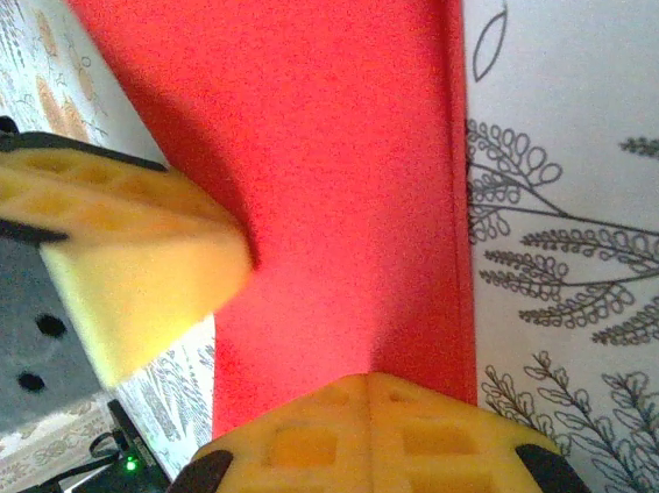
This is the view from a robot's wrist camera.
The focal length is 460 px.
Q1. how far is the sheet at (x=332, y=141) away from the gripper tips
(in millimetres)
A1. roughly 53 millimetres

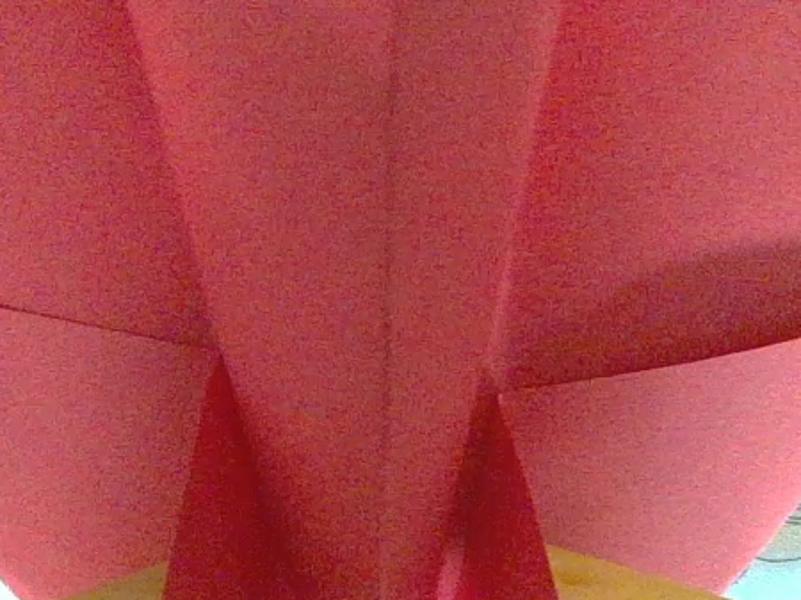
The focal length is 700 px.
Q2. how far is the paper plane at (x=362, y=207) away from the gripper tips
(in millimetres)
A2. roughly 54 millimetres

